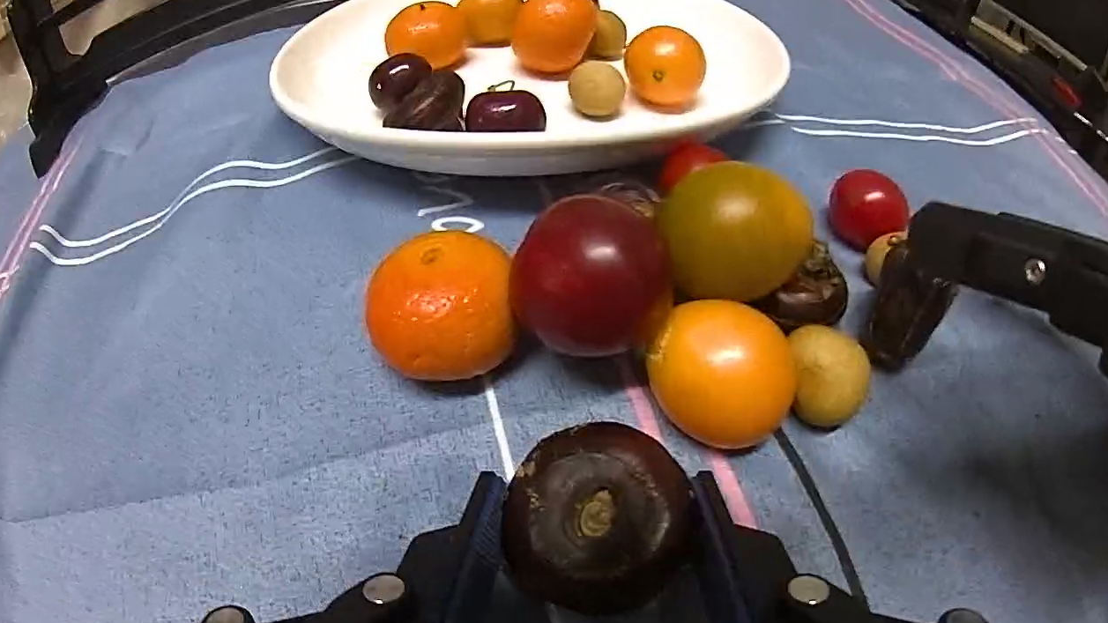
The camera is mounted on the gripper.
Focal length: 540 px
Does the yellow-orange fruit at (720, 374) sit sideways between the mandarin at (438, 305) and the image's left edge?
no

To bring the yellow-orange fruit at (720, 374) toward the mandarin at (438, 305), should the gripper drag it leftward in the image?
yes

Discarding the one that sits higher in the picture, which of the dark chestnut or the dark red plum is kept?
the dark chestnut

